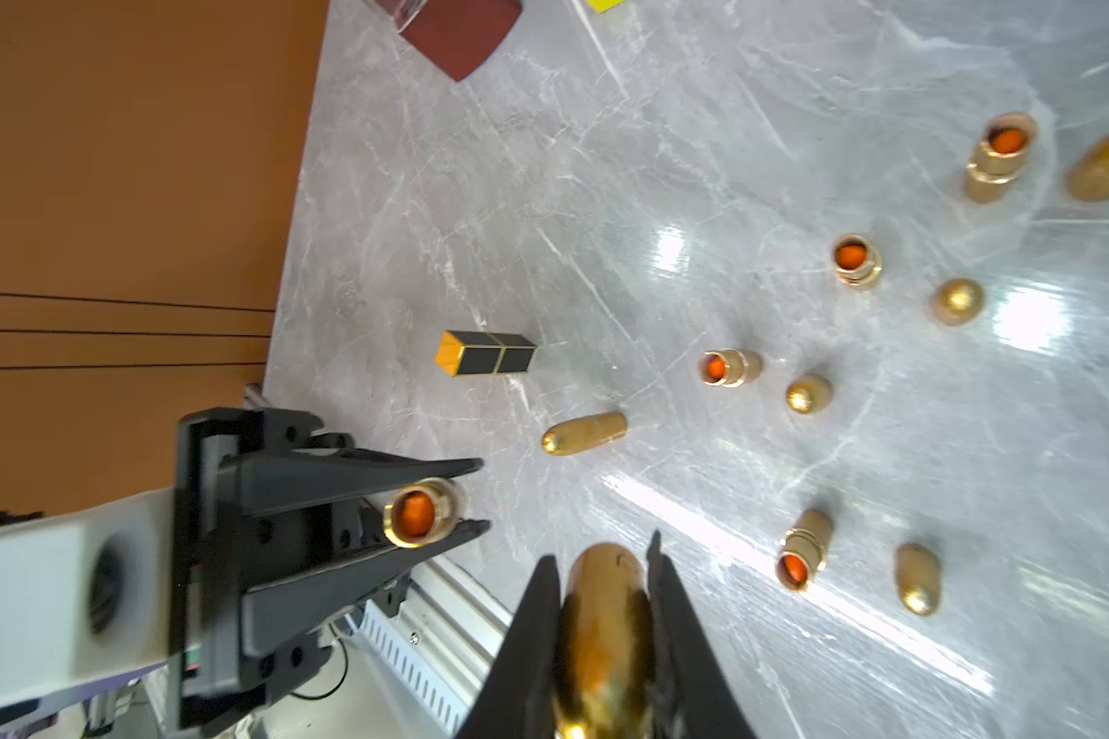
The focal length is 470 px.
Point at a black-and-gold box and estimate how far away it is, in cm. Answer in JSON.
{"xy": [474, 354], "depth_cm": 31.8}
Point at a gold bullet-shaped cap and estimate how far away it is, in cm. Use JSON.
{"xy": [585, 432], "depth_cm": 28.2}
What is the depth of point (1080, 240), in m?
0.203
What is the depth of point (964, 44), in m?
0.231
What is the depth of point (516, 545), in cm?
36.8
